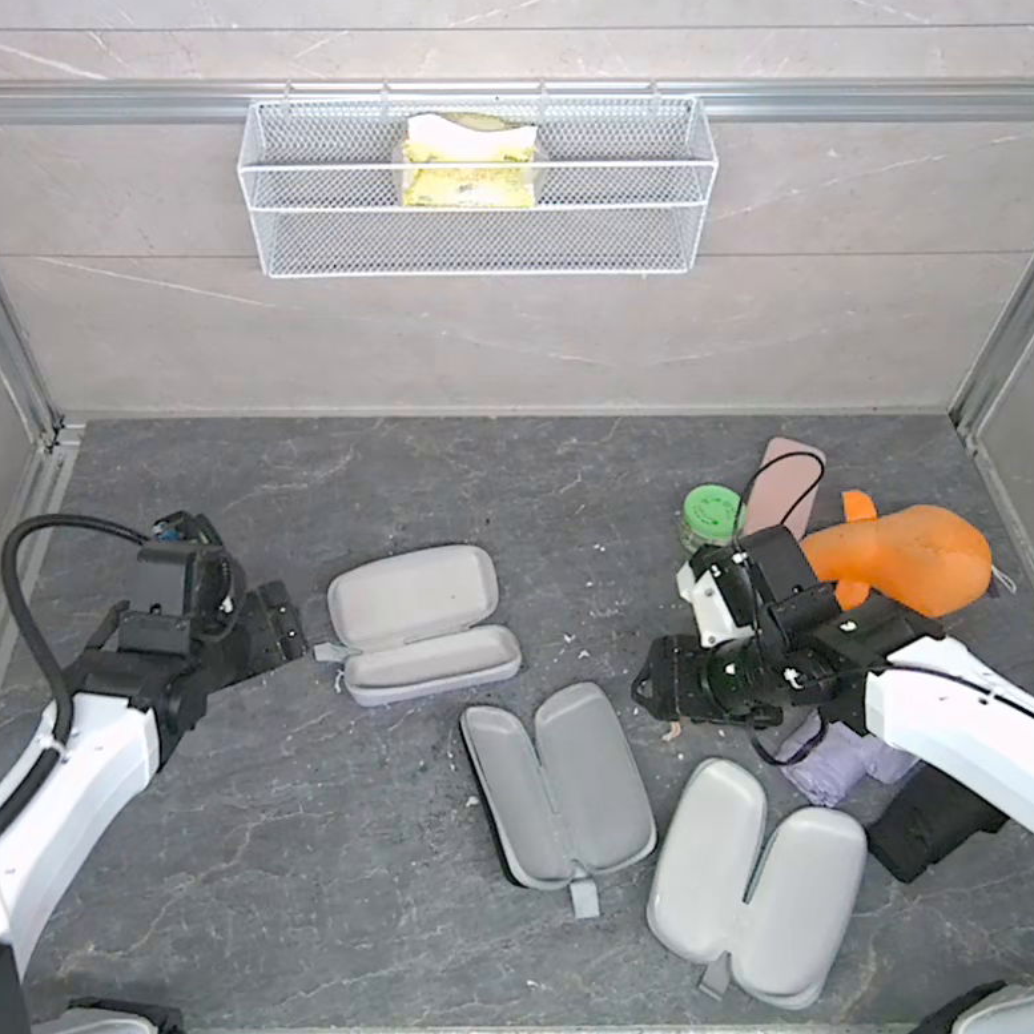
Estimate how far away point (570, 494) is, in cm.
115.6
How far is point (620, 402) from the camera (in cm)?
126.1
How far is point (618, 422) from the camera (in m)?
1.23
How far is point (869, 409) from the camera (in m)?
1.27
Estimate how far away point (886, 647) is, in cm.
59.7
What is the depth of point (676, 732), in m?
0.95
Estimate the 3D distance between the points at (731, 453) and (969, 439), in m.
0.35
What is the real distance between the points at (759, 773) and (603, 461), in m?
0.42
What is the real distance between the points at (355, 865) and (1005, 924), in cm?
57.2
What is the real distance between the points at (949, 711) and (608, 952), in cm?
41.7
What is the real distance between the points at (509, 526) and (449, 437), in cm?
16.3
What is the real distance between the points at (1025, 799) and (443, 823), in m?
0.52
